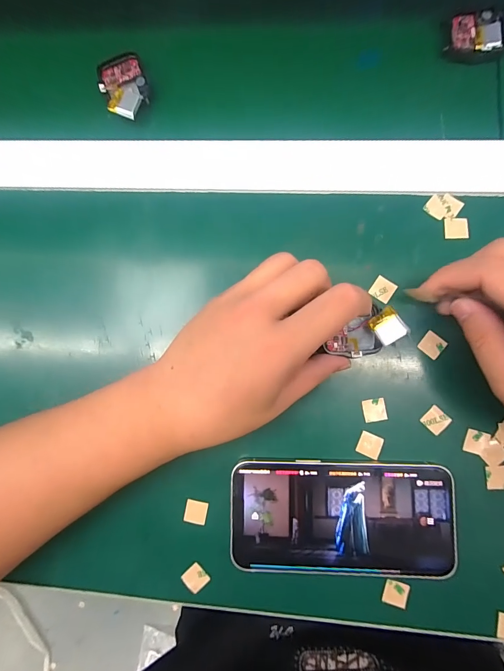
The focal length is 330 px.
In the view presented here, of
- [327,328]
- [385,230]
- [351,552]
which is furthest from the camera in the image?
[385,230]

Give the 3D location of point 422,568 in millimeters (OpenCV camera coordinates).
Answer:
(110, 151, 215)

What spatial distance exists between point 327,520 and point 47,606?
1.199 m

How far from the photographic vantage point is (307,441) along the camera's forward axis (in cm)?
23.4

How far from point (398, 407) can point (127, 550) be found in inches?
8.48

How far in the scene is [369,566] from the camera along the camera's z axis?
0.216 metres

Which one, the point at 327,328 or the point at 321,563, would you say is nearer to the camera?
the point at 327,328

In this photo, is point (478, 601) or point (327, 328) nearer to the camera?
point (327, 328)

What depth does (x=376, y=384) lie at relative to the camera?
0.232 metres

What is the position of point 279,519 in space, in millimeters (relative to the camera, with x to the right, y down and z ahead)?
(18, 123, 222)

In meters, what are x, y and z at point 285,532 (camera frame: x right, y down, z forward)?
(0.022, 0.131, 0.221)

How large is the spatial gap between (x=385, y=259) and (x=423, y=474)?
14.8 centimetres

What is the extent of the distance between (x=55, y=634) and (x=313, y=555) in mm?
1216

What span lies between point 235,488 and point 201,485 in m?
0.025

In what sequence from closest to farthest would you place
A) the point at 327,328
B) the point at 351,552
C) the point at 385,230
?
the point at 327,328, the point at 351,552, the point at 385,230

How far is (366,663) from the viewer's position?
22.4cm

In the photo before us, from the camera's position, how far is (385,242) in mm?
238

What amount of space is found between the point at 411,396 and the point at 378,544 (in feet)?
0.326

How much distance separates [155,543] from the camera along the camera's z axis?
23.6cm

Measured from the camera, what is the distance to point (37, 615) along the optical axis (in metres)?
0.961

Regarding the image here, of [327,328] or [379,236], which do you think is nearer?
[327,328]

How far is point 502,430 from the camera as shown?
8.79 inches

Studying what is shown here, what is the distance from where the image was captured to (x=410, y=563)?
21.5 centimetres
